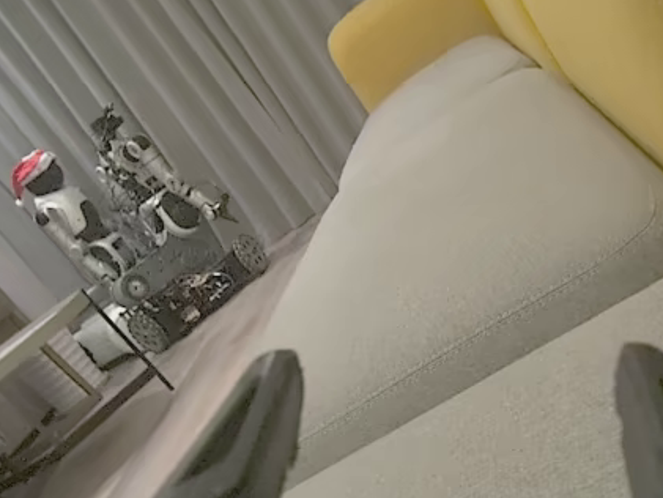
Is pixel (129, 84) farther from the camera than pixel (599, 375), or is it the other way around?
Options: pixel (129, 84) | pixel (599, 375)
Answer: pixel (129, 84)
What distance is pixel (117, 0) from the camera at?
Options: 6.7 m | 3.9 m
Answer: 3.9 m
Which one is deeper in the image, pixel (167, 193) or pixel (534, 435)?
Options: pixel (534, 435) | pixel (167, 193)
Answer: pixel (167, 193)
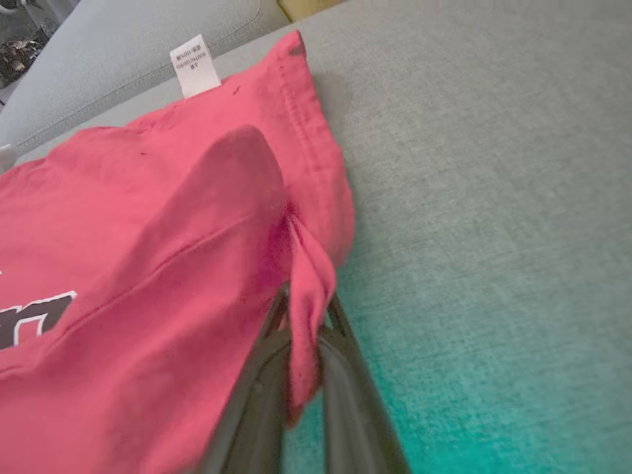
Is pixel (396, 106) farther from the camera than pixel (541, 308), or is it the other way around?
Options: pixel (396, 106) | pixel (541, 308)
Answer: pixel (396, 106)
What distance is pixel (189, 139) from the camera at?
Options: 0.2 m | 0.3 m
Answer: 0.2 m
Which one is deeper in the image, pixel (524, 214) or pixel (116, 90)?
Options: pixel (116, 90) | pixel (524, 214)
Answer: pixel (116, 90)
